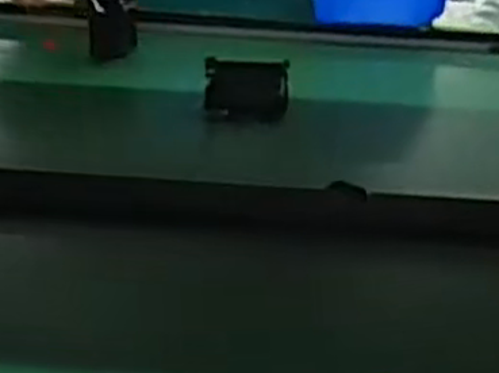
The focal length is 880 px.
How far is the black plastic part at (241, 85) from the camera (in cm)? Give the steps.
Edges: (204, 88), (289, 88)
Real size ~ 7.4 cm
Size in the image = 289 - 204 = 85 px
Depth = focal length * real size / size in the image = 880 * 7.4 / 85 = 76.6 cm
